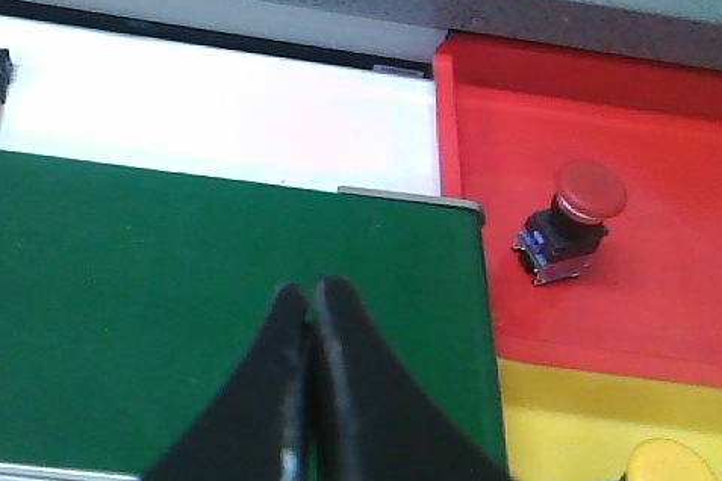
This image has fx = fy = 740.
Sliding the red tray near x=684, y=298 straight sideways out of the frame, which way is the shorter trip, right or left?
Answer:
right
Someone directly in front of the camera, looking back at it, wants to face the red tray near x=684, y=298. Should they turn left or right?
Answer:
left
